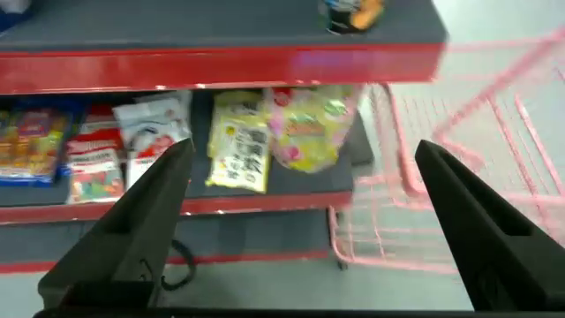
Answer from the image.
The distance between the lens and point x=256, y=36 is 11 in.
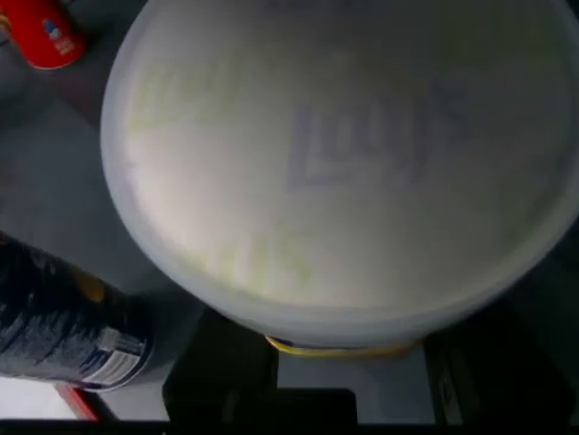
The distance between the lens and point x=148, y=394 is 11 in.
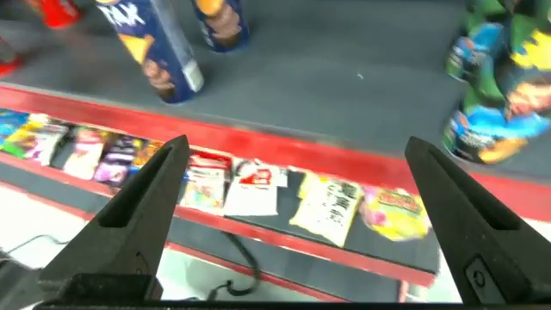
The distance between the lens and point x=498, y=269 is 3 in.
